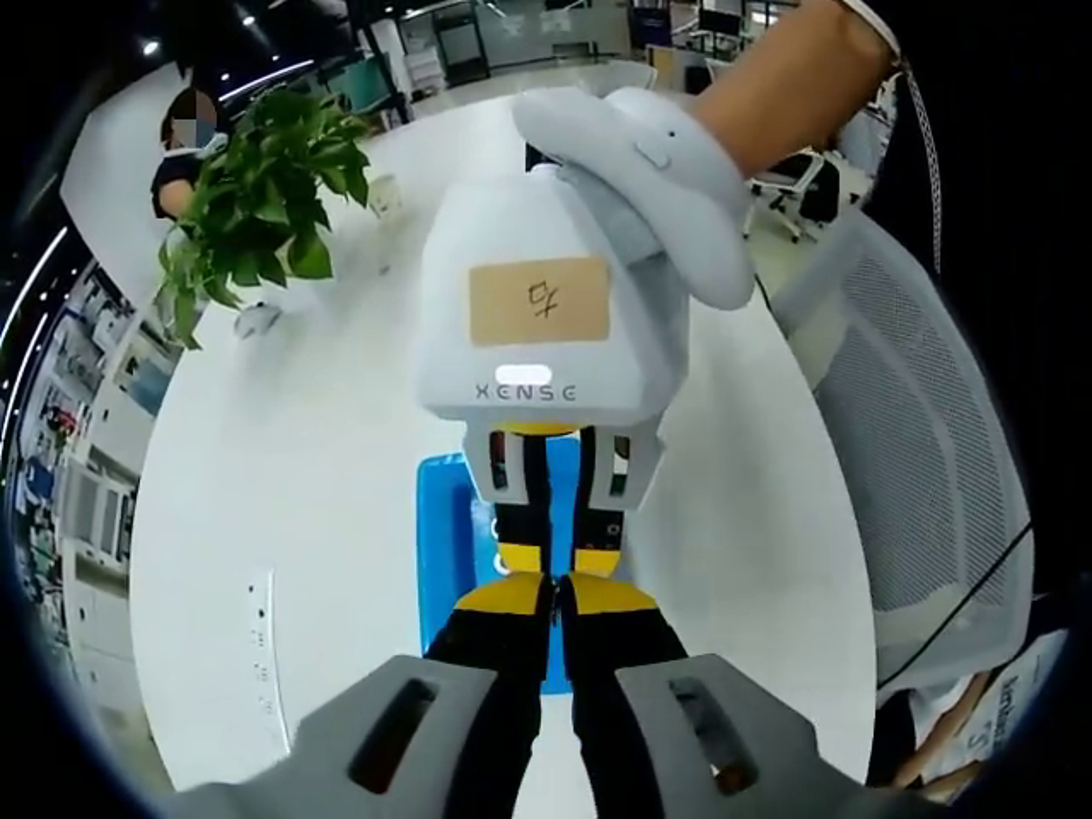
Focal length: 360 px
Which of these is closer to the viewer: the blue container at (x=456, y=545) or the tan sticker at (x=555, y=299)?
The tan sticker is nearer.
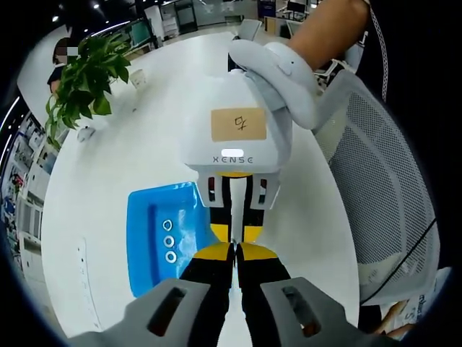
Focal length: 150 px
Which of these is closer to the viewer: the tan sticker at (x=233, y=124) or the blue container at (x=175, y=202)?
The tan sticker is nearer.
